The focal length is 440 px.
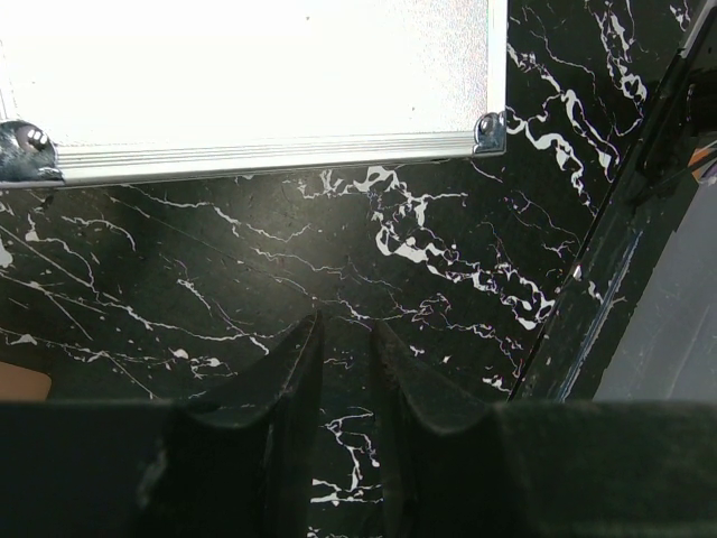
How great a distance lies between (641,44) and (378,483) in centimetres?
48.0

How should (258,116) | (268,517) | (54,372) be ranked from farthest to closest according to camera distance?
(54,372) → (258,116) → (268,517)

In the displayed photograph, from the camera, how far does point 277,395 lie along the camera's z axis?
0.271ft

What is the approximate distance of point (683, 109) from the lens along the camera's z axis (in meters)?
0.45

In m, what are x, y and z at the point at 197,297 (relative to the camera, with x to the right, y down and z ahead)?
(-0.097, 0.016, 0.279)

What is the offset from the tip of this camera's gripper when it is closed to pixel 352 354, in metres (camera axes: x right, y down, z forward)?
(0.003, 0.045, 0.190)

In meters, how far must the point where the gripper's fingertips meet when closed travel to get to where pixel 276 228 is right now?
0.16

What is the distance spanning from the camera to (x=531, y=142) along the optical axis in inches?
14.98

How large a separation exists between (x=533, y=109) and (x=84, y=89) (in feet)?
1.19

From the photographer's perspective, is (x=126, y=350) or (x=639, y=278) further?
(x=639, y=278)

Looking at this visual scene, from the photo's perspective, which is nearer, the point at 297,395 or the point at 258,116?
the point at 297,395

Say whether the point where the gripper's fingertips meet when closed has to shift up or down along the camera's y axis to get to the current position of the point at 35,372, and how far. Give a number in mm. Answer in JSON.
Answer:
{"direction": "down", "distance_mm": 38}

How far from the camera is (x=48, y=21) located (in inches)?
3.86

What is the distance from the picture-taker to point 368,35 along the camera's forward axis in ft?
0.43

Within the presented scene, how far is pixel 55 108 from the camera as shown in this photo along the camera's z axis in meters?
0.10

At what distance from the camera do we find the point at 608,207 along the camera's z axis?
44.4 centimetres

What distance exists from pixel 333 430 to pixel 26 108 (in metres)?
0.30

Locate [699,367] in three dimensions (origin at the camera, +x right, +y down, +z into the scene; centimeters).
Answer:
(48.3, 13.1, 60.0)

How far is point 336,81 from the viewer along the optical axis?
129 millimetres

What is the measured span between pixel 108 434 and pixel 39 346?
10.52 inches

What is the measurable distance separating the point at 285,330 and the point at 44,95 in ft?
0.75

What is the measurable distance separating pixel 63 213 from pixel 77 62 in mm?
167

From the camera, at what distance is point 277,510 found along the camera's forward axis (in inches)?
2.61

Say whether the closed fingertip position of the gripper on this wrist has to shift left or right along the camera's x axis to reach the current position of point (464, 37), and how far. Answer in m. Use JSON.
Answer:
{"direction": "right", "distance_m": 0.040}

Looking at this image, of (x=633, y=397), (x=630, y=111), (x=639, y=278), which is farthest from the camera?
(x=633, y=397)

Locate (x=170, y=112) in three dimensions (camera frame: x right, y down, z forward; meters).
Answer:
(-0.046, -0.041, 0.112)

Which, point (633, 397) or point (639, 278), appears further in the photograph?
point (633, 397)
